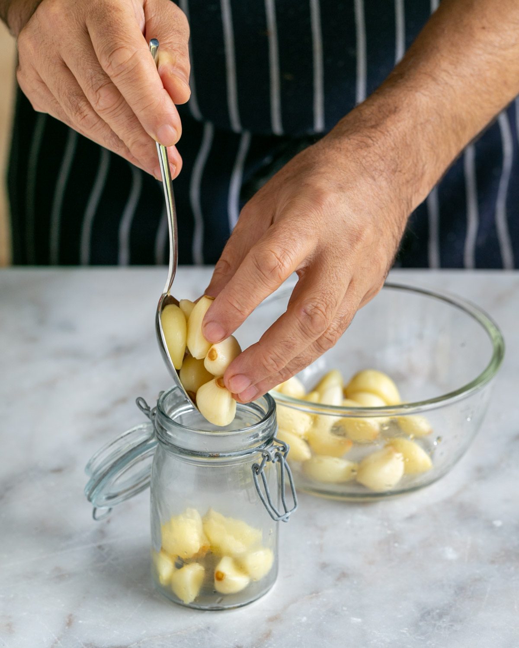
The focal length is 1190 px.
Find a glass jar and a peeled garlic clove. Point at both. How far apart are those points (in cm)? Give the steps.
Glass jar: pixel (202, 498), depth ≈ 59.3 cm
Peeled garlic clove: pixel (174, 333), depth ≈ 59.8 cm
Difference across the image ≈ 8.4 cm
Depth difference = 59.8 - 59.3 = 0.5 cm
Distance = √(difference across the image² + depth difference²) = √(8.4² + 0.5²) = 8.4 cm
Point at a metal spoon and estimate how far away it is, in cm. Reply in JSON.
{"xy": [173, 248], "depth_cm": 61.6}
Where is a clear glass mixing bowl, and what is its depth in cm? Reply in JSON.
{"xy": [424, 378], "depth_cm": 81.5}
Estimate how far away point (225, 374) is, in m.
0.590
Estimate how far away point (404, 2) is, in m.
0.897
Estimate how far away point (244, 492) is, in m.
0.597
